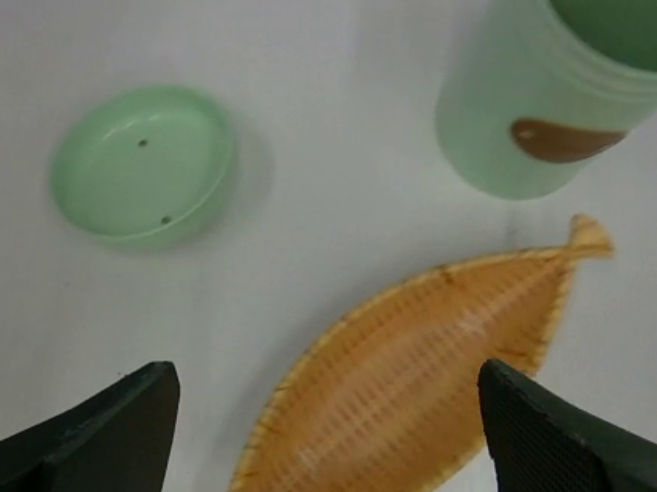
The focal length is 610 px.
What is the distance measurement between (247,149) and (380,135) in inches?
3.50

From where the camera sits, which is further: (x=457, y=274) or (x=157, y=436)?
(x=457, y=274)

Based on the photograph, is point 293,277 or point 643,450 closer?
point 643,450

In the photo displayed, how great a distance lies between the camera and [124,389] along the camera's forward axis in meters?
0.120

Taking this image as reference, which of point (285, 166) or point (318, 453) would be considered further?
point (285, 166)

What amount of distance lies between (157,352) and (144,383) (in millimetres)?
254

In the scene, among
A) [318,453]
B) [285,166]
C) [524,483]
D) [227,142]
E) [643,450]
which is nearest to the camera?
[643,450]

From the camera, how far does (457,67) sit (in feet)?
1.270

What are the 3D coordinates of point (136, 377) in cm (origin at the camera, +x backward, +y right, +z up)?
(-13.0, -4.2, -2.9)

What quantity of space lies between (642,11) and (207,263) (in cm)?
28.2

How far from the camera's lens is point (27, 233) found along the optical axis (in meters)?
0.381

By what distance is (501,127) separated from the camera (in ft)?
1.118

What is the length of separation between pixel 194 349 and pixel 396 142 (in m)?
0.189

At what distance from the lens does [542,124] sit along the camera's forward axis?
0.318 m

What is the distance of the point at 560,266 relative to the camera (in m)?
0.353

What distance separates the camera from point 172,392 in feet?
0.477

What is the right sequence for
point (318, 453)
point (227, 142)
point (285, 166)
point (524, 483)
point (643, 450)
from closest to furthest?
point (643, 450) → point (524, 483) → point (318, 453) → point (227, 142) → point (285, 166)

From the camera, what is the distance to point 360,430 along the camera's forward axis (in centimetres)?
35.6

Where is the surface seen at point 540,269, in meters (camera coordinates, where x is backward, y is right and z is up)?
(-0.357, 0.123, -0.014)

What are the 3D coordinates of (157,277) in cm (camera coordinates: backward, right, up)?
(-38.0, -10.7, -2.0)

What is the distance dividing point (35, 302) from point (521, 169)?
0.305m

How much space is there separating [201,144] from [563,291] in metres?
0.238

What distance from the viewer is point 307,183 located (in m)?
0.403
